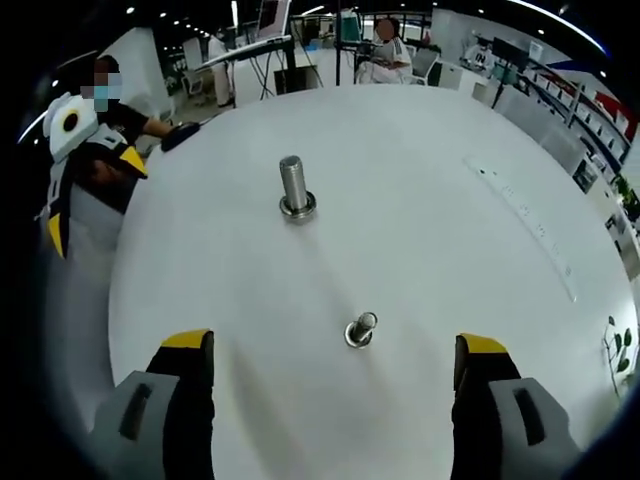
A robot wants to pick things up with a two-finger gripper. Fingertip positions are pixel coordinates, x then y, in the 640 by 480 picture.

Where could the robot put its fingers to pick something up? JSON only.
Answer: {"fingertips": [[270, 195], [317, 182]]}

